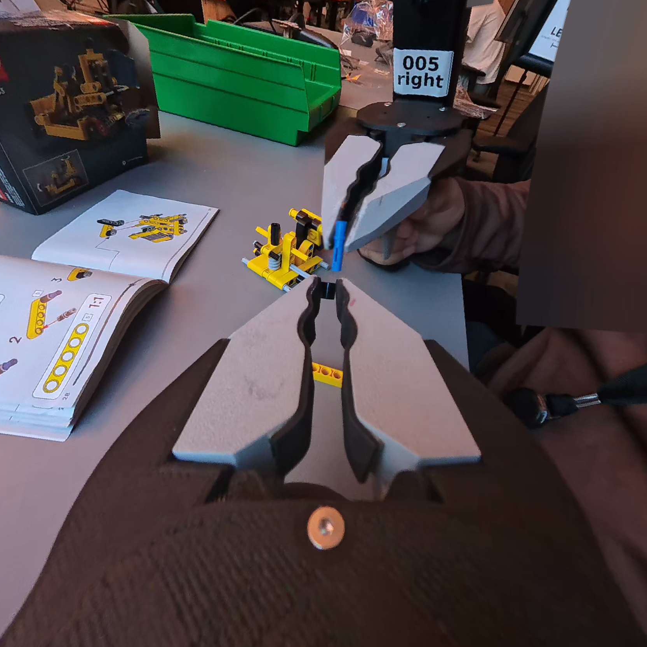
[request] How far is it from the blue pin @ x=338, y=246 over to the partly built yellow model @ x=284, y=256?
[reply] 113 mm
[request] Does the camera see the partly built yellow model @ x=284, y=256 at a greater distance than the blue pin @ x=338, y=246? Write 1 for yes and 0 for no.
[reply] 1
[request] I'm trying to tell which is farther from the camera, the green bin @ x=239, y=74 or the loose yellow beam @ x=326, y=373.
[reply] The green bin
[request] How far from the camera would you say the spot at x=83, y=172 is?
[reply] 296 mm
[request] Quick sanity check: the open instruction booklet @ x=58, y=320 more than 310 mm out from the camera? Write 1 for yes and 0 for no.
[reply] 0
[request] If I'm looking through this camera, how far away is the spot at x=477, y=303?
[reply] 782 mm
